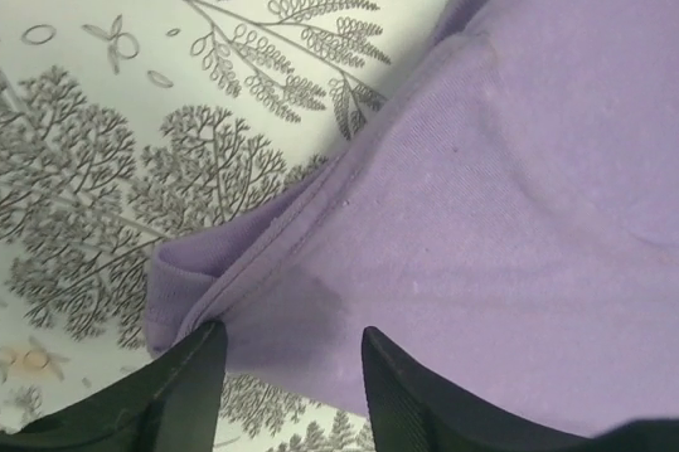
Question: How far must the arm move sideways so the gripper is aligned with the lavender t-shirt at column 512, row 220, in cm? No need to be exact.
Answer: Right: 7 centimetres

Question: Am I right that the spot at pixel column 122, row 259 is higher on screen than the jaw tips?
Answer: Yes

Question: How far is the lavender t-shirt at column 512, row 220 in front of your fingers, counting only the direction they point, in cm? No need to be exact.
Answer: 3 centimetres

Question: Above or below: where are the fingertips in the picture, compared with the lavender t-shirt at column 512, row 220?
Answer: Below

